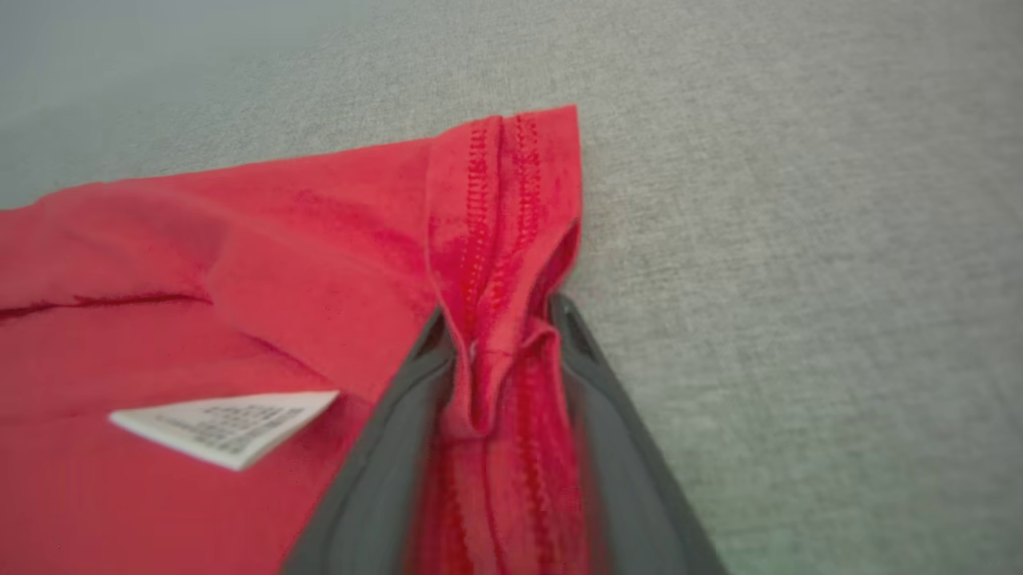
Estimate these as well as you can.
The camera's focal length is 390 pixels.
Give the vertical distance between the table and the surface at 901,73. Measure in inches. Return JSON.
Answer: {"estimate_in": 0.0}
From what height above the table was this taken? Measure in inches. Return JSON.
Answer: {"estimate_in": 3.5}
